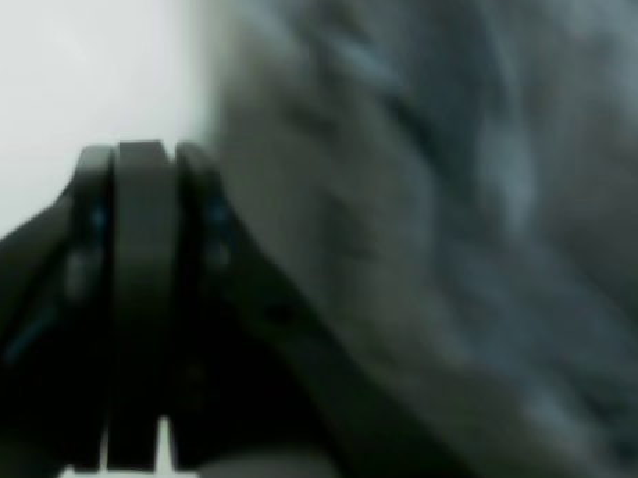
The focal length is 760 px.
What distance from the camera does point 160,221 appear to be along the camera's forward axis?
9.5cm

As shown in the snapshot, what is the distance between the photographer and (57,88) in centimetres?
17.4

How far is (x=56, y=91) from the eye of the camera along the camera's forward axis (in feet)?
0.57

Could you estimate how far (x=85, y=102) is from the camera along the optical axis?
0.581 feet

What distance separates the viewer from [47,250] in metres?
0.09
